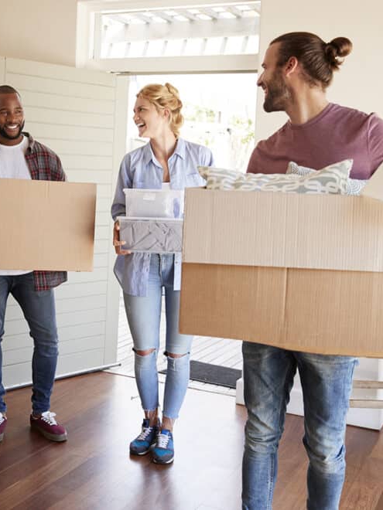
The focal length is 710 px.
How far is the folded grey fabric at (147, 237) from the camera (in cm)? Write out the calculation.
Edges: (119, 234), (182, 236)
Actual span ≈ 23.5 cm
Span in pixels = sqrt((182 - 119)^2 + (236 - 234)^2) = 63 px
Distance from the camera = focal length * actual span / span in pixels = 710 * 23.5 / 63 = 264.8 cm
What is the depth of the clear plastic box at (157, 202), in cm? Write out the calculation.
Edges: (125, 203), (183, 203)
Actual span ≈ 21.5 cm
Span in pixels = 183 - 125 = 58 px
Distance from the camera = focal length * actual span / span in pixels = 710 * 21.5 / 58 = 263.2 cm
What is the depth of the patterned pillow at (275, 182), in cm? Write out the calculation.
Edges: (201, 176), (350, 177)
Actual span ≈ 34.0 cm
Span in pixels = sqrt((350 - 201)^2 + (177 - 176)^2) = 149 px
Distance from the camera = focal length * actual span / span in pixels = 710 * 34.0 / 149 = 162.0 cm
